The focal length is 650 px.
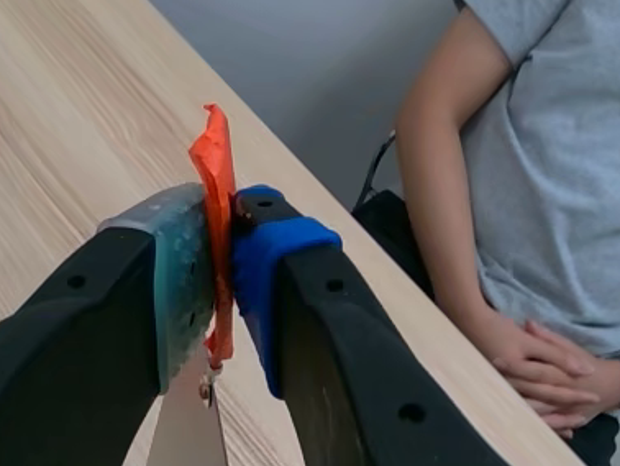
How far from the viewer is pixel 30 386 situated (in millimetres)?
71

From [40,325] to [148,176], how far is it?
454 millimetres

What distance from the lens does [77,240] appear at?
458mm

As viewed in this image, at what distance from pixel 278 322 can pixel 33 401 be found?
0.044 m

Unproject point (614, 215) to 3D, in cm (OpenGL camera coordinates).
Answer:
(33.7, 2.0, -72.2)

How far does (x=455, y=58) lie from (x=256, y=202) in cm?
73.4

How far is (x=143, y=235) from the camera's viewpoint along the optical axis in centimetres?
10.1

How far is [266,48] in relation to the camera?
98.3cm

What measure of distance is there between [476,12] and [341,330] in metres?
0.780

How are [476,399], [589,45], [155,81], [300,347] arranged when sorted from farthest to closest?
[589,45], [155,81], [476,399], [300,347]

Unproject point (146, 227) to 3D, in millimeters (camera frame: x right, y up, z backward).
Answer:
(-26, 1, -103)

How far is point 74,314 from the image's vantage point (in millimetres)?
80

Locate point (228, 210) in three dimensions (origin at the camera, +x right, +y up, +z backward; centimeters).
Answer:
(-1.6, 0.4, -12.3)

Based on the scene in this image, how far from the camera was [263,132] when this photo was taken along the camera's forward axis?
601mm

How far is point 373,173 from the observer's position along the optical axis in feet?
3.383

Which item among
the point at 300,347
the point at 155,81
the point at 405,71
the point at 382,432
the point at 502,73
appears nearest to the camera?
the point at 382,432

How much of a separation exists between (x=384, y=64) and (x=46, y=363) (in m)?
0.995

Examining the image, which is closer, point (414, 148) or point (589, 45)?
point (589, 45)

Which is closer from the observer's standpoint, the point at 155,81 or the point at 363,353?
the point at 363,353

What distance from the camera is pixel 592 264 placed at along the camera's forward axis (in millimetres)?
739

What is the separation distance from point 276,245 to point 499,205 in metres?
0.707

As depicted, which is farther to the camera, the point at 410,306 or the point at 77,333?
the point at 410,306

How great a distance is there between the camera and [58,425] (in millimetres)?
78
